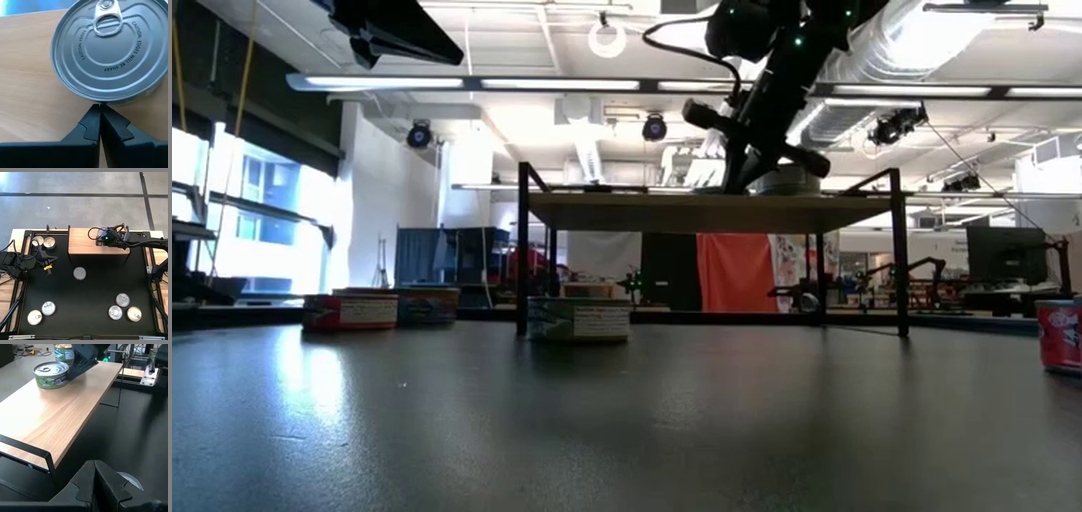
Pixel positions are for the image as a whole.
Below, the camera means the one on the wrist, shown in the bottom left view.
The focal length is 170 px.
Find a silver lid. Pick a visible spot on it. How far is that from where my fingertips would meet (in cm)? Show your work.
Where the fingertips would meet: at (95, 468), depth ≈ 11.0 cm
Silver lid: at (51, 374), depth ≈ 38.1 cm
Forward = object depth - fingertip depth = 38.1 - 11.0 = 27.1 cm
Right of the fingertips ≈ -7.4 cm
Down from the fingertips ≈ -16.5 cm
Straight-line distance = √(forward² + right² + down²) = √(27.1² + (-7.4)² + (-16.5)²) = 32.6 cm
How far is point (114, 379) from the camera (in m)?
0.429
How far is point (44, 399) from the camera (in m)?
0.371
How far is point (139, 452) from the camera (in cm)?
42.9
